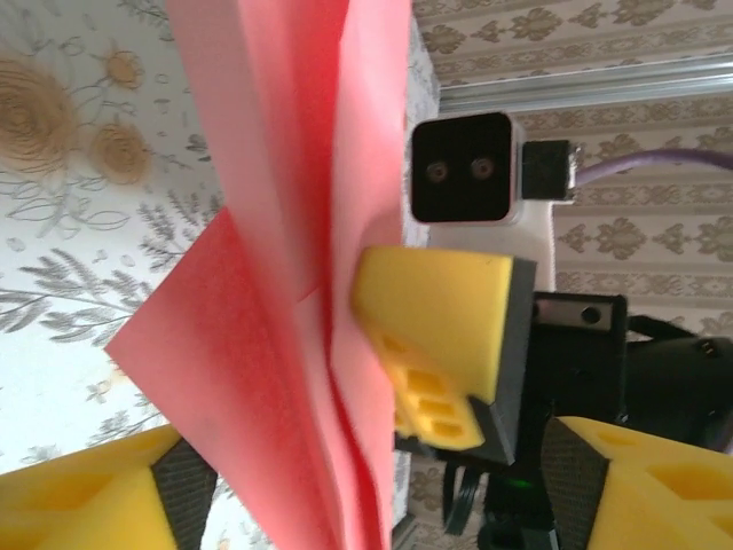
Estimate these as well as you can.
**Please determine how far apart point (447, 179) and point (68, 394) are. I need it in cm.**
From point (447, 179) to point (68, 394) it is 17.8 cm.

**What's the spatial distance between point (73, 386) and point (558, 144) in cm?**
Point (73, 386) and point (558, 144) are 21.8 cm apart.

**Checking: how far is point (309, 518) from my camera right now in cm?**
Point (309, 518) lies at roughly 9.3 cm from the camera.

